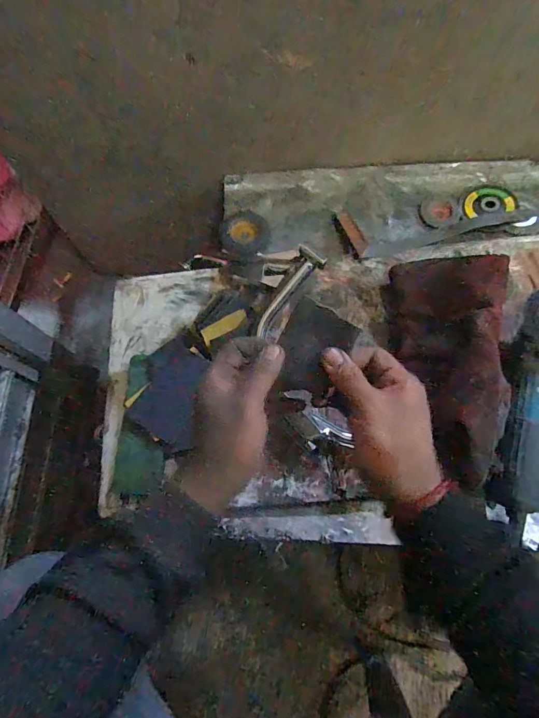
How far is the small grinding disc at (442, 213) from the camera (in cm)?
66.0
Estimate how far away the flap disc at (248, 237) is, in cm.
66.0
